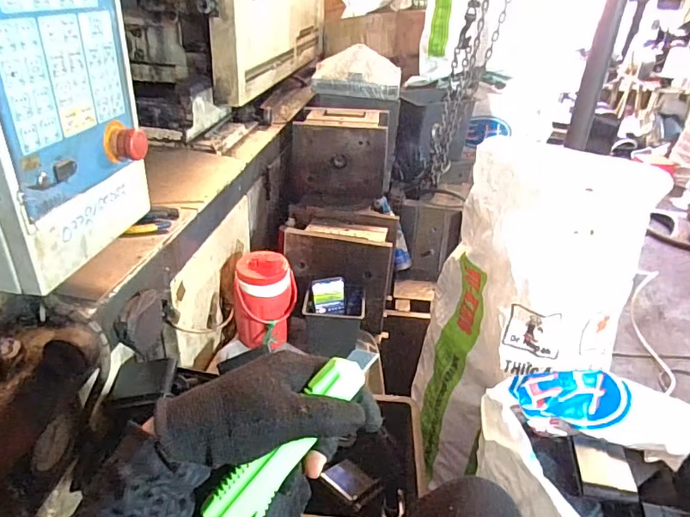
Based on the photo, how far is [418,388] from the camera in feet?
3.664

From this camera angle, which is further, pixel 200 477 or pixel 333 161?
pixel 333 161

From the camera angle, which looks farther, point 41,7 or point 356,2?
point 356,2

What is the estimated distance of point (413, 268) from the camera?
5.179ft

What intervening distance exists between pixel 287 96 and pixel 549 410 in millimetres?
1325

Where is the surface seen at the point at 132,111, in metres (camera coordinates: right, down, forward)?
(-0.270, -0.187, 0.621)

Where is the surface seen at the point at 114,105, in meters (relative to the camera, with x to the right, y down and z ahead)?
(-0.275, -0.183, 0.583)

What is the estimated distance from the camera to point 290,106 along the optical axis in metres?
1.593

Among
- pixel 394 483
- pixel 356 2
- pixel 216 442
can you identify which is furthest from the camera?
pixel 356 2

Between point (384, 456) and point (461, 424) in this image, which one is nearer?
point (384, 456)

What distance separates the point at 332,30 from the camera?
214.4cm

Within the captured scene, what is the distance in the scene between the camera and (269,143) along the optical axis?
129.5 centimetres

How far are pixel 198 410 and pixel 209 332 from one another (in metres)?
0.779

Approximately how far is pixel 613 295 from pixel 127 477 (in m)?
0.795

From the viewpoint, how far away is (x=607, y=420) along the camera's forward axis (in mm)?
762

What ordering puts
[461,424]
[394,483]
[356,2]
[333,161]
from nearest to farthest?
[394,483], [461,424], [333,161], [356,2]

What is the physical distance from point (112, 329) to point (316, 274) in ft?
1.749

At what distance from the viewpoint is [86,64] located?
52.8 centimetres

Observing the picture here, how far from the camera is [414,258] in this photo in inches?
61.84

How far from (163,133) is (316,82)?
0.588 m

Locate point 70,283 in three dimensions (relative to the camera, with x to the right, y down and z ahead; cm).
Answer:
(-36.1, 3.3, 64.4)

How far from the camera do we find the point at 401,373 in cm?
127.7

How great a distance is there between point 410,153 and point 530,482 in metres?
1.211
